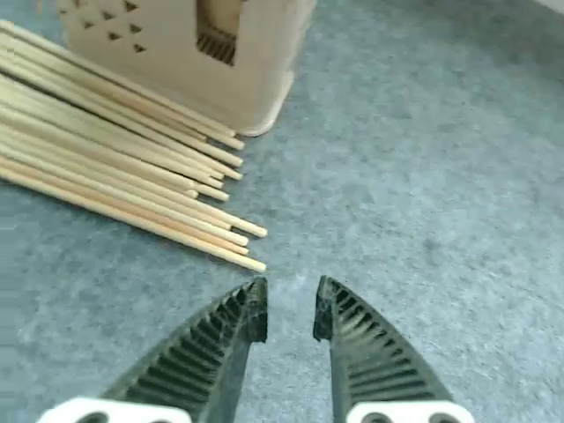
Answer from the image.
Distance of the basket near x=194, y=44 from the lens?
Roughly 20.5 cm.
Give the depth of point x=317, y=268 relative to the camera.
24.3 cm.
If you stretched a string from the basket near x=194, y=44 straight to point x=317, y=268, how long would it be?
Close to 14.3 cm.
